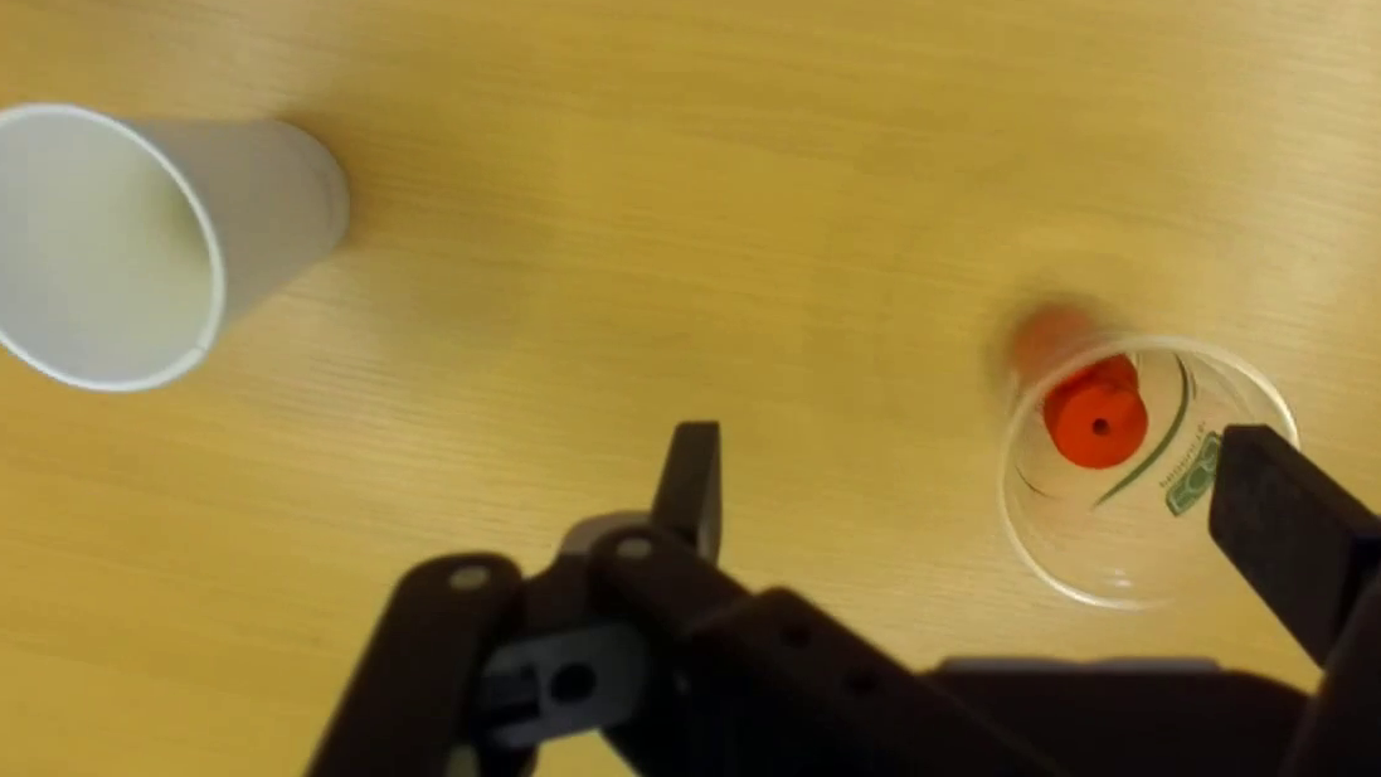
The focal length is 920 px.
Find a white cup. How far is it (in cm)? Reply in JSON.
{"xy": [164, 218], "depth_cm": 36.0}
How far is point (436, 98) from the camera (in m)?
0.37
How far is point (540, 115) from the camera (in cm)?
37.3
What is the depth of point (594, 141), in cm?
37.6
